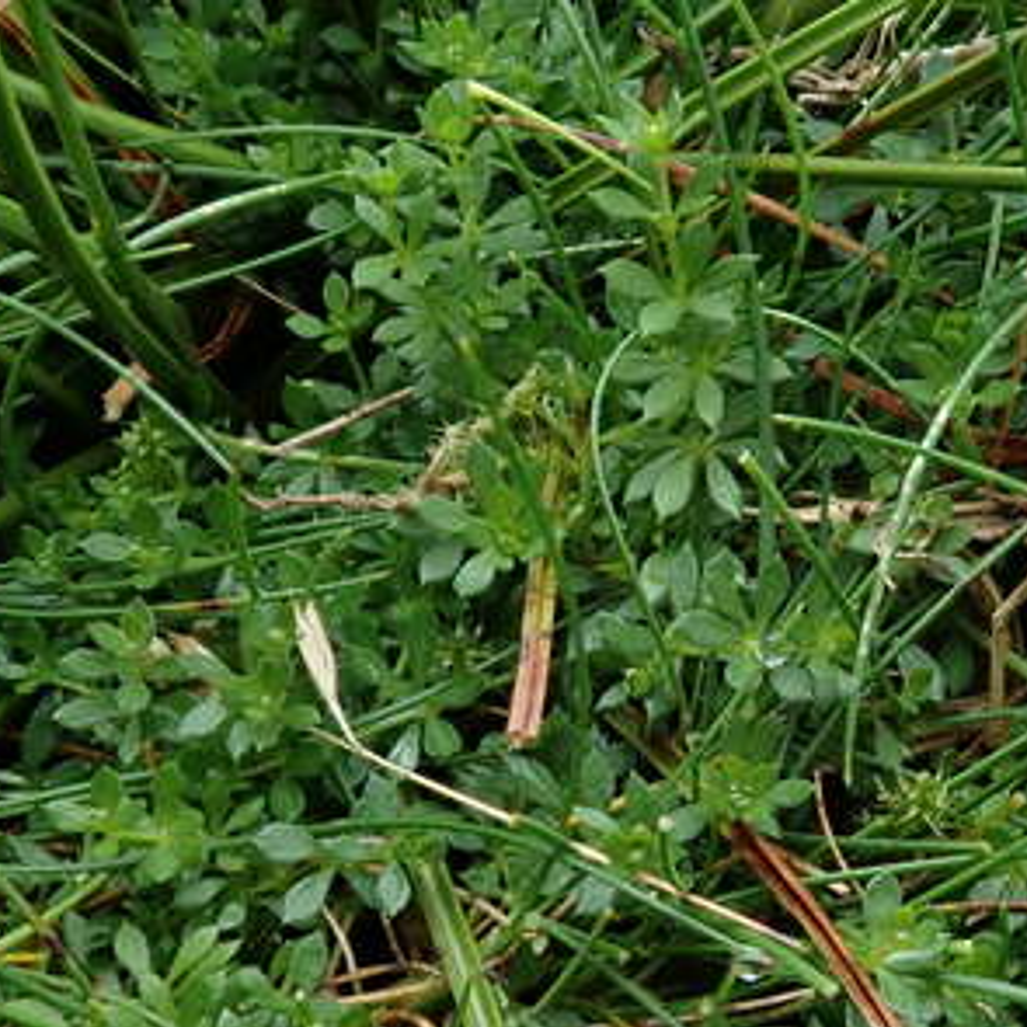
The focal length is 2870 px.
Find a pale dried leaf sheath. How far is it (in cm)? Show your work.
Location: (534, 638)
Opposite edges: (523, 746), (555, 471)
Apparent size = √((555 - 523)² + (746 - 471)²) = 277 px
Real size ≈ 2.5 cm
Distance = focal length · real size / apparent size = 2870 · 2.5 / 277 = 25.9 cm
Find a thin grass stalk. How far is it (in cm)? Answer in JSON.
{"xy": [903, 520], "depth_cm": 25.6}
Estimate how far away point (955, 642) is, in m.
0.27
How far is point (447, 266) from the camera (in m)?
0.27
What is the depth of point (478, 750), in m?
0.26
